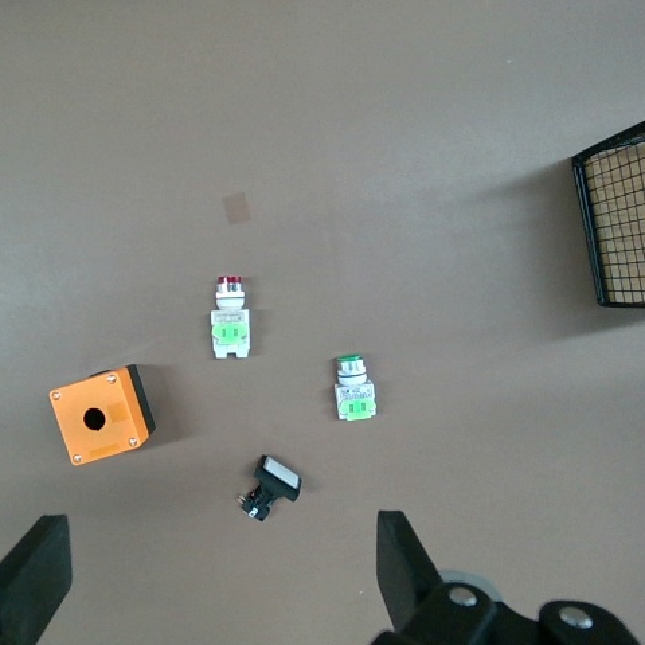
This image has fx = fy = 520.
Q: What depth does the camera see the orange box at column 104, row 417 at? Use cm. Round it. Number only.
A: 51
Q: From the wrist camera view, is the orange box at column 104, row 417 on the gripper's left side? Write 1 for yes and 0 for no.
A: 1
